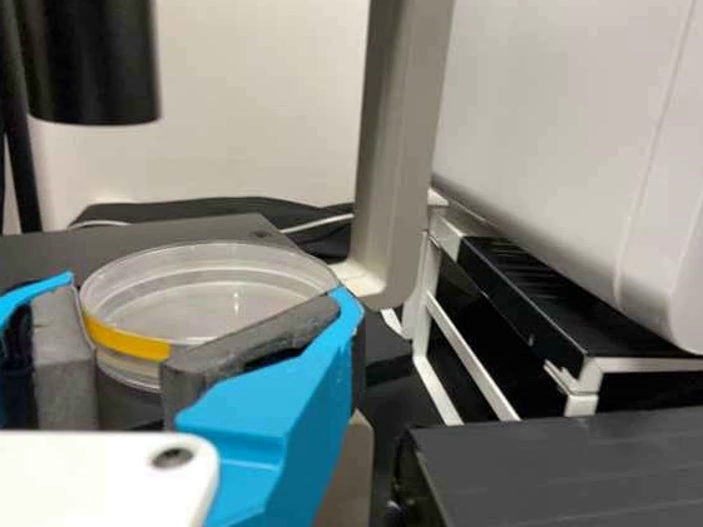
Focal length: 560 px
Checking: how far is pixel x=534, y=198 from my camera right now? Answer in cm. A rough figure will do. 30 centimeters
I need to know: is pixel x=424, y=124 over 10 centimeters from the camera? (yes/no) yes
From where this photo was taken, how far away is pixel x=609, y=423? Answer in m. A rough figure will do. 0.21 meters
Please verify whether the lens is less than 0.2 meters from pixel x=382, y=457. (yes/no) no
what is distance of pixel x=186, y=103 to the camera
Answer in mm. 677 millimeters
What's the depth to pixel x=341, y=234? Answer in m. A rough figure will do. 0.61 meters
